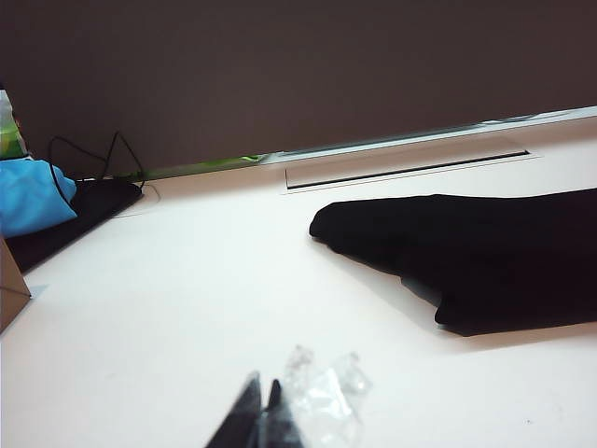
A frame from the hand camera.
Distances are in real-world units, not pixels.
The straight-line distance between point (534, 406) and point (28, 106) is 762mm.
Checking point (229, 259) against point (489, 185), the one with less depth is point (229, 259).
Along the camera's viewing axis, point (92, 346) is 373mm out.
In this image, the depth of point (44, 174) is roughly 560mm.
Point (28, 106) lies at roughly 665mm from the camera.
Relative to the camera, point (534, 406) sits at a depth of 270mm.
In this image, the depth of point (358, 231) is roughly 436mm.
